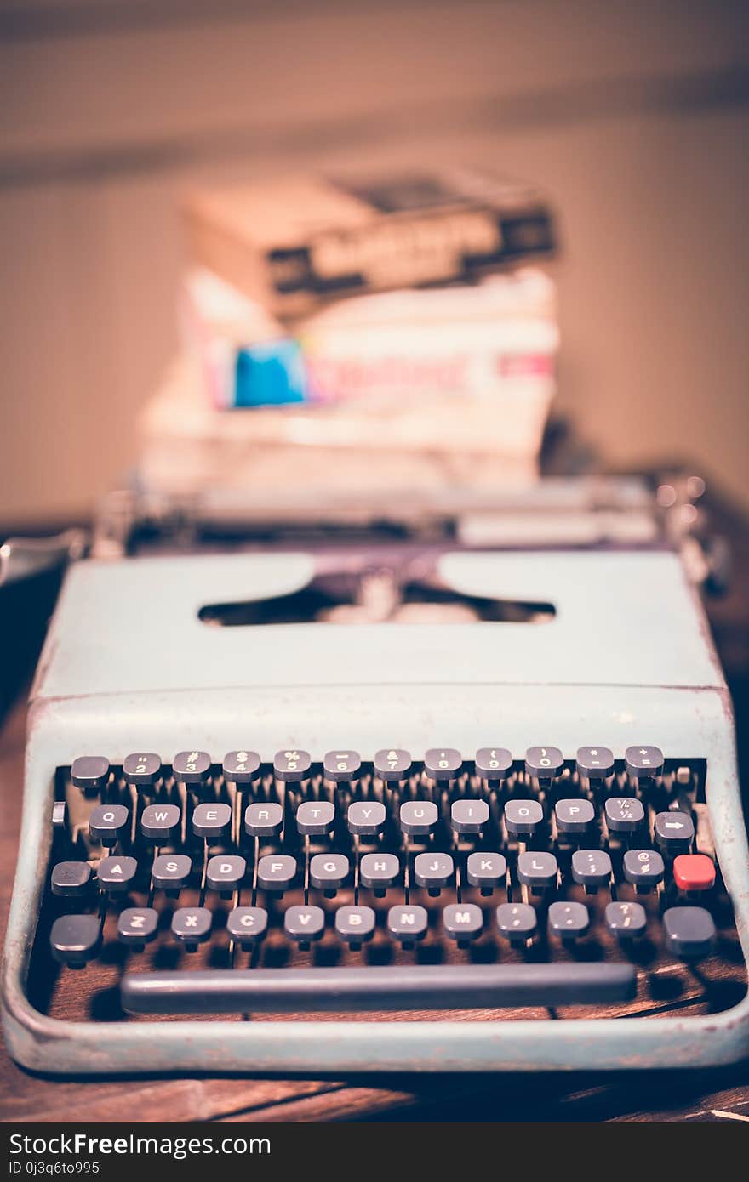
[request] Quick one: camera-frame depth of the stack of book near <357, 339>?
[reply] 28.7 in
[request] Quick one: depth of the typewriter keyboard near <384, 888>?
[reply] 18.7 in
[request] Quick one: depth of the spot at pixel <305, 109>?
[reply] 38.1 in
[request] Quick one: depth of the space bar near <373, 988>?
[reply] 17.9 in
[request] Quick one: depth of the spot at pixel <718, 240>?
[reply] 40.0 in
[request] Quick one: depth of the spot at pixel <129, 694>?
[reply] 20.2 in
